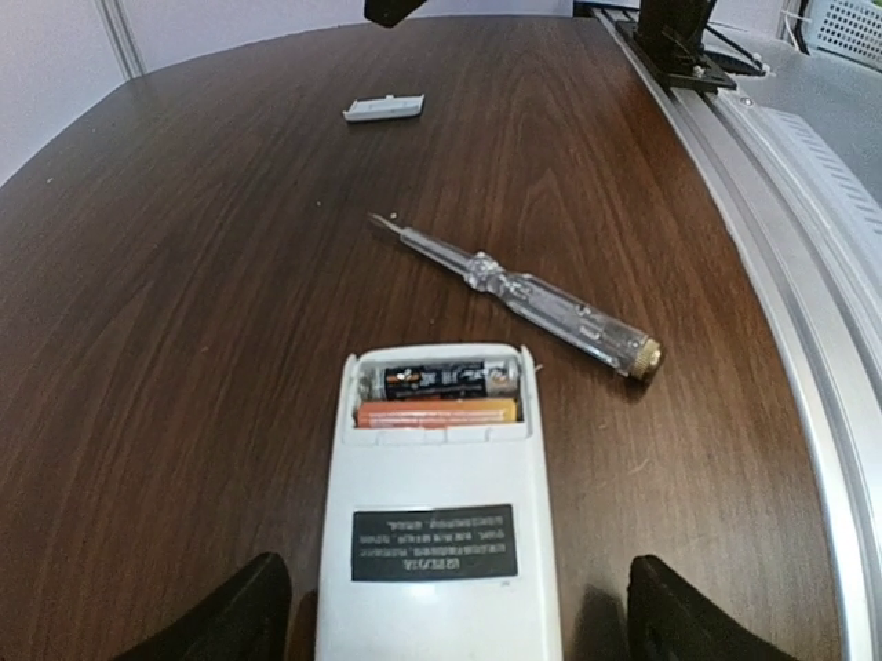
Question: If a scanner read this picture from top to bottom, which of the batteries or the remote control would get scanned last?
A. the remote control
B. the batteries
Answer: A.

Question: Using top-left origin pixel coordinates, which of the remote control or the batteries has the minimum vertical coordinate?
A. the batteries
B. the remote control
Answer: A.

